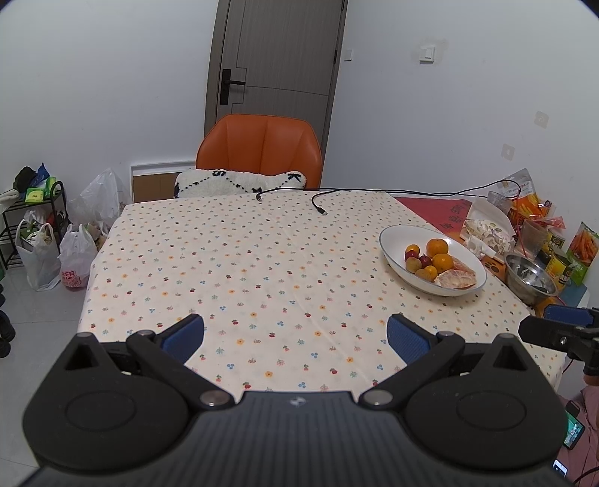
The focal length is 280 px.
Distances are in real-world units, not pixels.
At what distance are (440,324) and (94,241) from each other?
5.483 feet

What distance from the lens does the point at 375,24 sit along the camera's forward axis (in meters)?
1.234

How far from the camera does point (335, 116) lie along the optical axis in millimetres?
1813

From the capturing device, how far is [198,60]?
133.0cm

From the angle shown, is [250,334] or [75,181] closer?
[250,334]

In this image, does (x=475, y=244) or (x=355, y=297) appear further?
(x=475, y=244)

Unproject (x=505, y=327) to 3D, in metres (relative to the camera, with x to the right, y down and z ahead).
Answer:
(0.336, 0.124, 0.344)

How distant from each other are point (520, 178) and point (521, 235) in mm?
286

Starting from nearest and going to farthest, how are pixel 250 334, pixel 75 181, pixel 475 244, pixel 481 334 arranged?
pixel 250 334 < pixel 481 334 < pixel 475 244 < pixel 75 181

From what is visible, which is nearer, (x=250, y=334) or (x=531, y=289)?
(x=250, y=334)

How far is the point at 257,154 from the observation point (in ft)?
3.436

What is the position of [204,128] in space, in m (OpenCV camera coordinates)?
(-0.594, -0.773, 1.584)

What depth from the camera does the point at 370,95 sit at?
4.721 ft

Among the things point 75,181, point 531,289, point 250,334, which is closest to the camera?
point 250,334

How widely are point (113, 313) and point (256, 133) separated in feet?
3.002

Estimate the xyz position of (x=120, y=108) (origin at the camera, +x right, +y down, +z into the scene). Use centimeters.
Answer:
(-107.5, -86.0, 127.9)

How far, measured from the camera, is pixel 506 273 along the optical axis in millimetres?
443

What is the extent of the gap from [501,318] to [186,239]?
1.803ft

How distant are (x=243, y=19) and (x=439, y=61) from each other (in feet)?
3.876

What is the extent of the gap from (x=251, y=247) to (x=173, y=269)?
13.4 cm

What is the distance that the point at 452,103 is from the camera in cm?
96.5

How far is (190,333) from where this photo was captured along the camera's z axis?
121 mm

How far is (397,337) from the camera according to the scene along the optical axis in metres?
0.124
